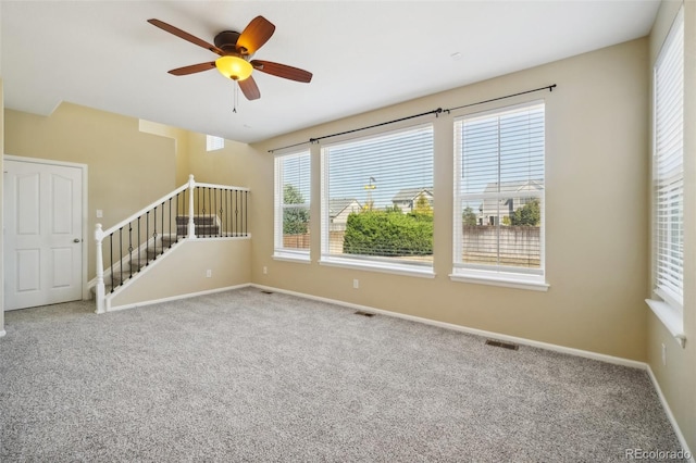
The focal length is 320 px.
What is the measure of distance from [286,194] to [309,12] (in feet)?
11.4

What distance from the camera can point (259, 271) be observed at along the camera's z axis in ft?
19.5

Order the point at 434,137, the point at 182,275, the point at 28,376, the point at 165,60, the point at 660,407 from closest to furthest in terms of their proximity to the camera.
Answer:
the point at 660,407
the point at 28,376
the point at 165,60
the point at 434,137
the point at 182,275

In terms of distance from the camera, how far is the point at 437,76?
3291 mm

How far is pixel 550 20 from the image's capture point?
2391 millimetres

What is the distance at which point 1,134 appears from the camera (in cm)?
330

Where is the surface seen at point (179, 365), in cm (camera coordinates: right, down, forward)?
(-139, 111, 269)

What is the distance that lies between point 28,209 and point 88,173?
107 centimetres

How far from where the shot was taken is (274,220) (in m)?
5.68

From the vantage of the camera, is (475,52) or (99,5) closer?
(99,5)

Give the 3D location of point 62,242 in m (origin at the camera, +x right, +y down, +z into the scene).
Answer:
(-4.23, 0.17, 4.81)

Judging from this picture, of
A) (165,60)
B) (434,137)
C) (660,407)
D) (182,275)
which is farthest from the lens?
(182,275)

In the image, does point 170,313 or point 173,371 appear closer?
point 173,371

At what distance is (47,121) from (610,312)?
746 cm

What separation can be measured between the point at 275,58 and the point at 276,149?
8.95 feet

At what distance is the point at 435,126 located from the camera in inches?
146

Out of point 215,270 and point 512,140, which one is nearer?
point 512,140

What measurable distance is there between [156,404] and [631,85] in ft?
14.0

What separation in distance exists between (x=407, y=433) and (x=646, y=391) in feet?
5.91

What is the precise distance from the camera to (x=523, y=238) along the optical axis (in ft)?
10.4

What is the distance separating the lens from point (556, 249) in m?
2.98

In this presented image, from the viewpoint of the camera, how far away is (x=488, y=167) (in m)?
3.36

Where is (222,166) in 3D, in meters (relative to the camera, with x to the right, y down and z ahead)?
(-2.68, -1.38, 6.93)
